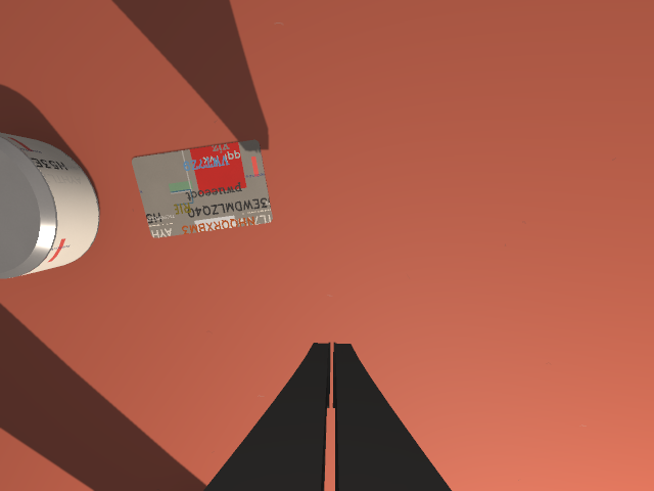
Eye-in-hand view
How far do I shift left or right to line up with the card at (203, 188), in m?
Answer:
Left by 0.087 meters
In this image, how far are the gripper's fingertips from the can at (42, 208), in m?
Answer:
Around 0.175 meters
If the gripper moves 0.05 meters in the direction it points, is it still short of the spot at pixel (71, 54), or not?
Answer:
Yes
Along the viewing direction, how far away is the card at (203, 188), in m?
Answer:
Around 0.164 meters
What lateral and vertical jog brings the TCP onto the line toward the spot at pixel (185, 224), in m?
Answer:
Left by 0.102 meters and up by 0.041 meters
